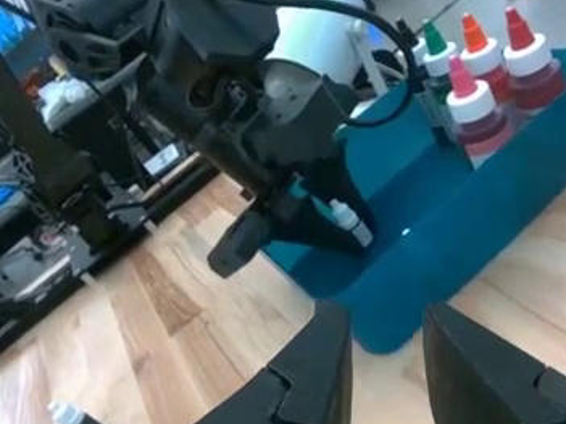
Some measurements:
If the small bottle at column 344, row 216 and the red nozzle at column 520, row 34 are sorted by x with reverse=True, which ends up last, the small bottle at column 344, row 216 or the red nozzle?
the small bottle
Claim one: the red nozzle sits left of the small bottle at column 344, row 216. Claim two: the red nozzle sits right of the small bottle at column 344, row 216. Which claim is true, the second claim or the first claim?
the second claim
